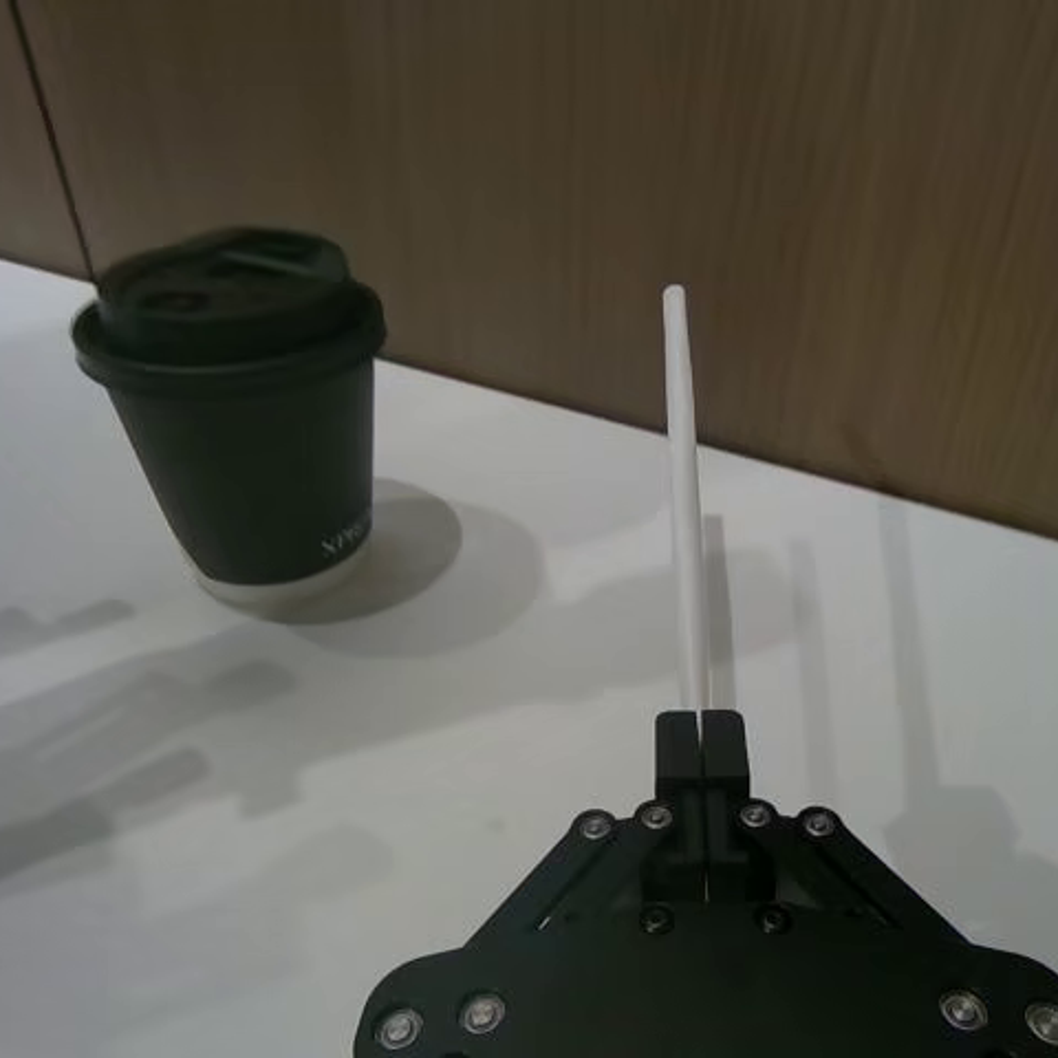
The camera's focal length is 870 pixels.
Measure longest side of the cup. No need to be exact.
12 centimetres.
is the cup over 5 centimetres wide
Yes.
